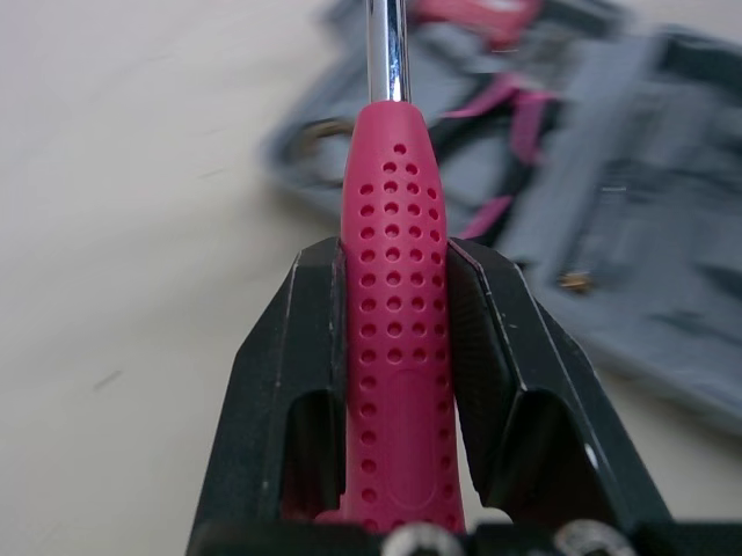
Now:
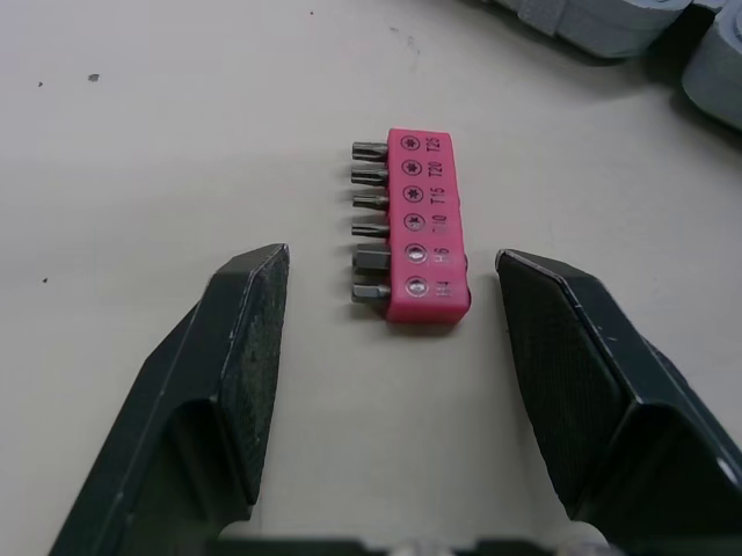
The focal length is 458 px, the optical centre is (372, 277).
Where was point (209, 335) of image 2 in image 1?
on the gripper
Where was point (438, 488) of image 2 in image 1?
out of view
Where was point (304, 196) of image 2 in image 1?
hidden
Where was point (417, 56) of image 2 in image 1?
hidden
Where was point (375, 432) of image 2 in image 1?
out of view
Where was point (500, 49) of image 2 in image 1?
hidden
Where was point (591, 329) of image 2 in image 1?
on the gripper
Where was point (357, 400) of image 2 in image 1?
out of view
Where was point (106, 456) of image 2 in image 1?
on the gripper
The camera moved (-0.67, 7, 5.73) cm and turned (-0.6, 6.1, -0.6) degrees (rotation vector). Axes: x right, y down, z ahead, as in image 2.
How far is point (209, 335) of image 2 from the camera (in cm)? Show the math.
Match in image 1: it moves with the camera, so can't triangulate
Estimated depth: about 6.4 cm
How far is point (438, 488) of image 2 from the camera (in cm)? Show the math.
Match in image 1: out of view, so can't triangulate
Estimated depth: about 8.3 cm
